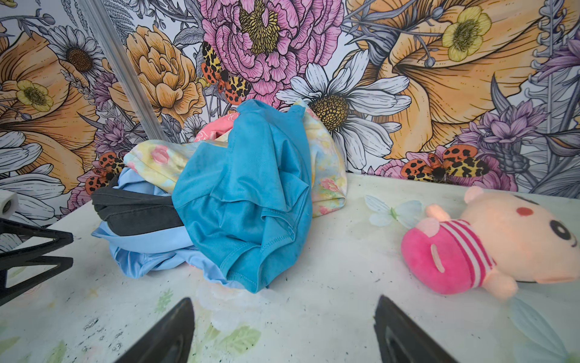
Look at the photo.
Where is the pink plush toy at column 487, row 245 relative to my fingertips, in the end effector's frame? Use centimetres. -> right: 24.7, down: 7.7, forward: 12.7
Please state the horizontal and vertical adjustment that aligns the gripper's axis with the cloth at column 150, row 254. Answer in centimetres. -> left: 21.4, down: 14.5
